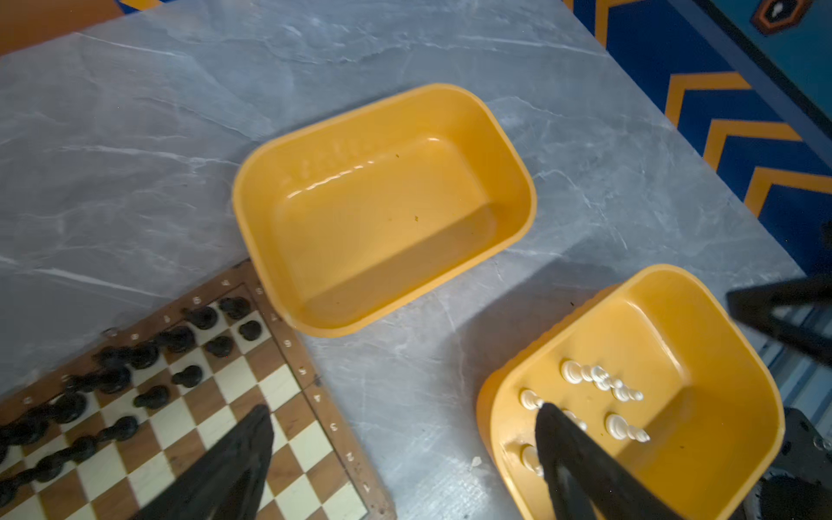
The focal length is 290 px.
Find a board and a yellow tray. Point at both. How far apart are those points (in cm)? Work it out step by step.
Board: pixel (322, 481), depth ≈ 23.0 cm
Yellow tray: pixel (388, 196), depth ≈ 31.5 cm
Difference across the image ≈ 23.1 cm
Depth difference = 31.5 - 23.0 = 8.5 cm
Distance = √(difference across the image² + depth difference²) = √(23.1² + 8.5²) = 24.6 cm
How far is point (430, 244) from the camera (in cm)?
30.6
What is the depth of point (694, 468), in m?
0.25
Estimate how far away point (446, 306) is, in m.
0.29
